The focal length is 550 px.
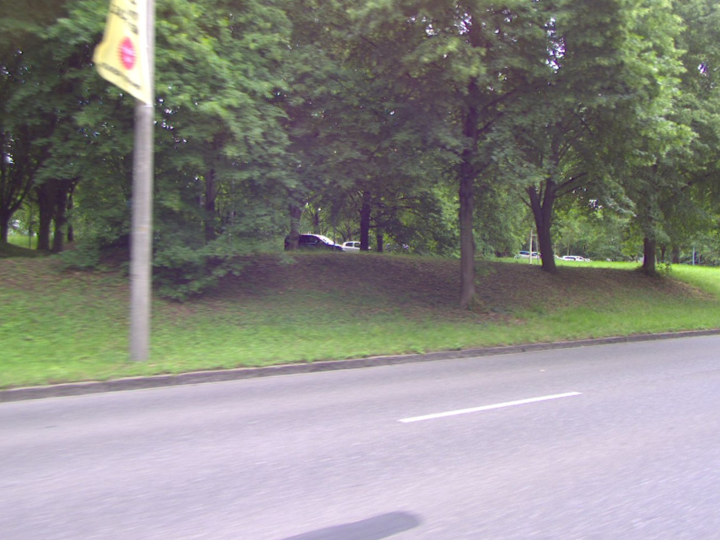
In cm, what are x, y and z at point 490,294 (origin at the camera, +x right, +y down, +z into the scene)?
(415, 75, 1838)

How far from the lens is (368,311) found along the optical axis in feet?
45.8

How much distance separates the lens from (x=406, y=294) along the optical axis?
640 inches

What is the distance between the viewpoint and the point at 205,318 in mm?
11294

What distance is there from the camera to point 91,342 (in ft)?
29.7

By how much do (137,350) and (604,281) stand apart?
2104 centimetres

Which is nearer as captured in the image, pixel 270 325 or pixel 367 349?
pixel 367 349

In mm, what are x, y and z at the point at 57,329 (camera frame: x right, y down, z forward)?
(-5452, 1038, 9388)

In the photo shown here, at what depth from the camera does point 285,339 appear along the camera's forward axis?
10213 millimetres

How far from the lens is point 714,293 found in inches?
1030

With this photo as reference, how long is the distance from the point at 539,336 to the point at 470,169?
5.20m

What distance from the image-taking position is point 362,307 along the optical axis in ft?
46.8

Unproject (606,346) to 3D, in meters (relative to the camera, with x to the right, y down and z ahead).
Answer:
(5.13, 1.54, 12.27)

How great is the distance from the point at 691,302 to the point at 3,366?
24.4 m

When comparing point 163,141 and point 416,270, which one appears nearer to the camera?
point 163,141

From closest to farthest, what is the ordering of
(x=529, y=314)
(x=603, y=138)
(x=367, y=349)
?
(x=367, y=349), (x=603, y=138), (x=529, y=314)

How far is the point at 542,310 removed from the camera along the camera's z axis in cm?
1710

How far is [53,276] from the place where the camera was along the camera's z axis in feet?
39.1

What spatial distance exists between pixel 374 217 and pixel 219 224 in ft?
81.6

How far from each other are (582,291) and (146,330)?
17.6 meters

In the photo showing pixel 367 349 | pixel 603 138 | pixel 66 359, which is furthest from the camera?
pixel 603 138

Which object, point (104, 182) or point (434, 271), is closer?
point (104, 182)

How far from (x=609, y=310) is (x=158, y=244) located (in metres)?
14.1
